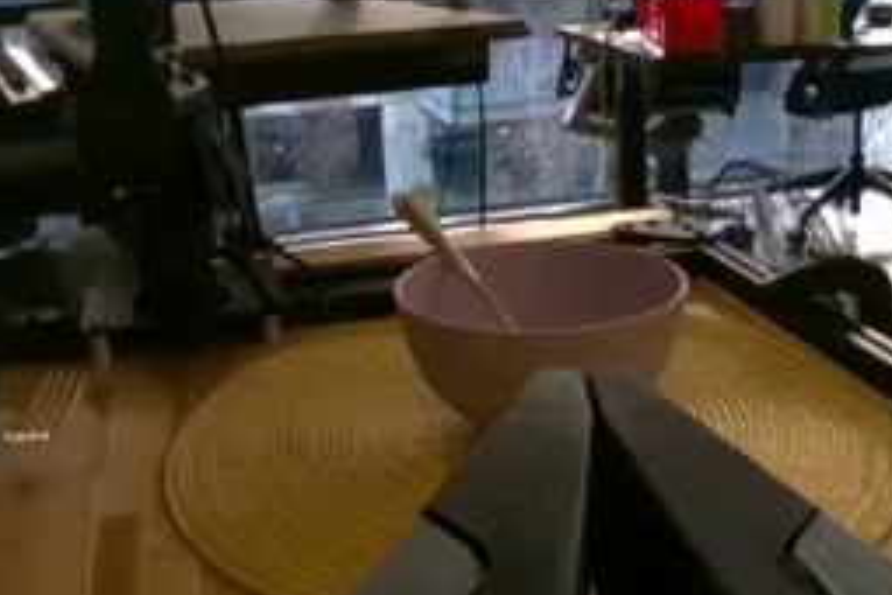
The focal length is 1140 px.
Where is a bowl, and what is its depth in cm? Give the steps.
Location: (589, 292)
Opposite edges: (415, 353), (682, 279)
Size in the image = sqrt((682 - 415)^2 + (353 - 279)^2) = 277 px
True size: about 14.4 cm
Depth = focal length * true size / size in the image = 1140 * 14.4 / 277 = 59.3 cm
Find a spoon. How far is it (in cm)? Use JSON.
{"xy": [449, 253], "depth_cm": 62.9}
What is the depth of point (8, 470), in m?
0.565
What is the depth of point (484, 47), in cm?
119.1
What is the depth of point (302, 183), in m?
3.627
